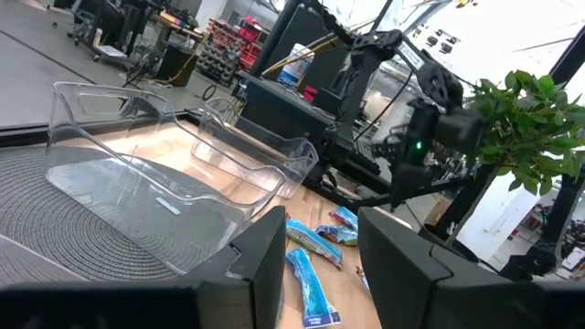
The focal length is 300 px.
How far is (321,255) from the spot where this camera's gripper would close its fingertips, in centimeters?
30.7

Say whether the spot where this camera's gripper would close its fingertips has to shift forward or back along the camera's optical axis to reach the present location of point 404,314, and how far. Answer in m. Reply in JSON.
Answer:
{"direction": "back", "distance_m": 0.039}

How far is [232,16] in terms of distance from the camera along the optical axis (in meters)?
3.053

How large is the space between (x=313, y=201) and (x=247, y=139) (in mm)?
198

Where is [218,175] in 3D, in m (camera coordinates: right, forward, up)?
(-0.115, 0.447, -0.012)

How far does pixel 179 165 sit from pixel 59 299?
0.408 m

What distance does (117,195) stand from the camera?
31.1 cm

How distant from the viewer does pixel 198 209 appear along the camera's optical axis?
0.346m

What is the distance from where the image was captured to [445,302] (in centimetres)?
5.4

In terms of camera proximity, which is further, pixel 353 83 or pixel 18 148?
pixel 353 83

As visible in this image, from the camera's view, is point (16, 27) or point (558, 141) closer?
point (558, 141)

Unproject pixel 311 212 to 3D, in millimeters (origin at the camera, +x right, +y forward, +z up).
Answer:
(27, 488, -75)

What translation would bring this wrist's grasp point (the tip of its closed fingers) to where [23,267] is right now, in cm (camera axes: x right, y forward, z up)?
(-20.4, 9.9, -5.2)

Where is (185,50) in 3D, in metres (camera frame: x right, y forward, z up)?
(-1.066, 2.852, 1.128)

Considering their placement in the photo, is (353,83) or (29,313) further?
(353,83)

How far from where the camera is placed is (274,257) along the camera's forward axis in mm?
78

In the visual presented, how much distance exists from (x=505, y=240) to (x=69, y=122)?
3.217 metres

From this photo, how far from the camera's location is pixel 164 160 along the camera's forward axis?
41.3 cm

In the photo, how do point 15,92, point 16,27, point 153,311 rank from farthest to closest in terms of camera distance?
point 16,27, point 15,92, point 153,311

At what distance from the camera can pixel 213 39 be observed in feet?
10.339

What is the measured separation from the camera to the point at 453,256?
6.8 centimetres

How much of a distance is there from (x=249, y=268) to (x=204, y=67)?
350.9 centimetres

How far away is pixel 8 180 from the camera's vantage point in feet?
0.859

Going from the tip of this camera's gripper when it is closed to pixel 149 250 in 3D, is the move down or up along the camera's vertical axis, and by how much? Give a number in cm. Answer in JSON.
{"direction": "down", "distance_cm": 5.8}

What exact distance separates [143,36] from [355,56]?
2988 millimetres

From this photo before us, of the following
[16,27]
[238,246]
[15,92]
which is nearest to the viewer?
[238,246]

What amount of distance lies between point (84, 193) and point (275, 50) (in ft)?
2.434
